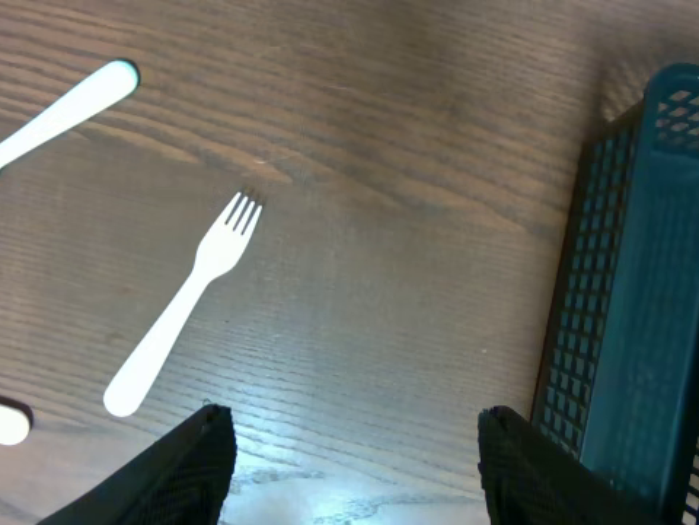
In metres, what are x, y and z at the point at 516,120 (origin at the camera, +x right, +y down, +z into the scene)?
(0.114, -0.097, 0.322)

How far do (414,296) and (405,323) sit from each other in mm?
18

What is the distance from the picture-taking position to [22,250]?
30.0 centimetres

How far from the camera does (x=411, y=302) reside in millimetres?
316

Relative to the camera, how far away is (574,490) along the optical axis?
0.061 meters

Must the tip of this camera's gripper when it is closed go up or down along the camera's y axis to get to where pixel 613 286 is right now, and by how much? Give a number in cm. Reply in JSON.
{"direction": "up", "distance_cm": 2.2}

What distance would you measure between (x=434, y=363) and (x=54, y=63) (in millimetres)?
316

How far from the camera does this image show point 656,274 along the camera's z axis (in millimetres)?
318

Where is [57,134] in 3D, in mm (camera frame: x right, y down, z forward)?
(-188, -82, 302)

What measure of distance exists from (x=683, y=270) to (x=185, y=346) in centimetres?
33.8

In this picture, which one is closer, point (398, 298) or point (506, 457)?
point (506, 457)

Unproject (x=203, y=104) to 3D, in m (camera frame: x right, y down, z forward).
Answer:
(-0.096, -0.103, 0.309)

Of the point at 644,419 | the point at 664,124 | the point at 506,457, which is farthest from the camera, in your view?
the point at 644,419

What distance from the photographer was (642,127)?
0.785ft

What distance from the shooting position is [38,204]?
301 millimetres

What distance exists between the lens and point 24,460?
29.9cm

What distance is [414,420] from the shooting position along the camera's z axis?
1.032ft

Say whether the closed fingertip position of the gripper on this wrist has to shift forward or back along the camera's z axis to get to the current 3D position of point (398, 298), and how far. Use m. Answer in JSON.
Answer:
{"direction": "forward", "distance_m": 0.220}

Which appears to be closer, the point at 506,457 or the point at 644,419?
the point at 506,457

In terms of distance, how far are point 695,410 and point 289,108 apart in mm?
336

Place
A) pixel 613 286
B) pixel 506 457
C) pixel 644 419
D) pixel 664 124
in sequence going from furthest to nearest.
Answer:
1. pixel 644 419
2. pixel 664 124
3. pixel 613 286
4. pixel 506 457

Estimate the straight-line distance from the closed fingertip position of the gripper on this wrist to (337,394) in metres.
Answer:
0.223

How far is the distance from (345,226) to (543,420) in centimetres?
17.7

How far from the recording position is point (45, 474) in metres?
0.299

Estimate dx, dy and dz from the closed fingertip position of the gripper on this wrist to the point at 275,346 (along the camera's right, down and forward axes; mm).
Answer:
(-47, 21, 214)

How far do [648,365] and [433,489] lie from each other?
0.552ft

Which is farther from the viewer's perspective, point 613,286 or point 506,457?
point 613,286
